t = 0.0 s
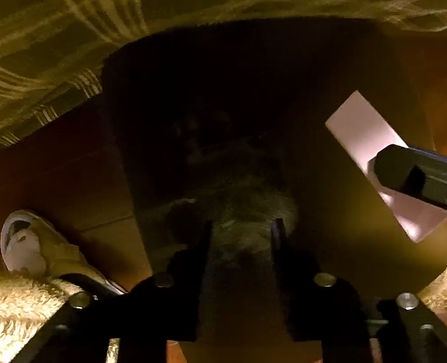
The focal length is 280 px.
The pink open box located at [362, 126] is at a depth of 4.5 inches.
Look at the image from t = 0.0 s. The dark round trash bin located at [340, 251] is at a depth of 5.3 inches.
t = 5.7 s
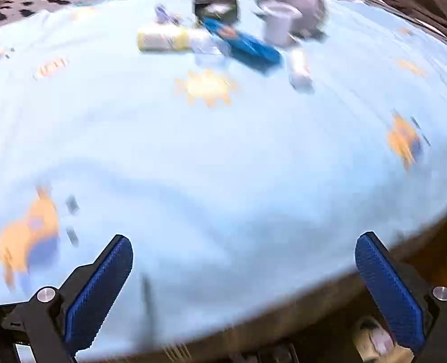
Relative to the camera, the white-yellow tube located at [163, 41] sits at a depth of 10.5 inches.
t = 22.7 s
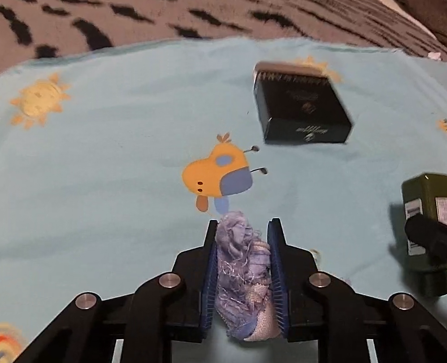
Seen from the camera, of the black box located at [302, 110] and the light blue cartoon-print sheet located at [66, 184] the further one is the black box.
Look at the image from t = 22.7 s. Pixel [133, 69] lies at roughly 9.6 inches from the camera.
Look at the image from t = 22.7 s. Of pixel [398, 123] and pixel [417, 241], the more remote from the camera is pixel [398, 123].
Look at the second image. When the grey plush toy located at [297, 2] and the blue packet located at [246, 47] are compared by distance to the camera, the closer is the blue packet.
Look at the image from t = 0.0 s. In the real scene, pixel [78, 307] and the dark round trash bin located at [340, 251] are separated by 4.9 inches, point to point.
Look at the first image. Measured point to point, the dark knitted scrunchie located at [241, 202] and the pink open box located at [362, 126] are 2.7 inches apart.
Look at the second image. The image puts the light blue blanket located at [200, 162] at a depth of 6.9 inches.
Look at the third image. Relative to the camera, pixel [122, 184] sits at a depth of 6.7 inches.
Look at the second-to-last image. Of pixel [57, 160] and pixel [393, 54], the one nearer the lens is pixel [57, 160].
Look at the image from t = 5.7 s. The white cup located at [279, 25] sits 11.2 inches from the camera.
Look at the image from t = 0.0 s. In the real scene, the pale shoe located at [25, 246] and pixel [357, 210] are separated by 12.8 inches, point to point.
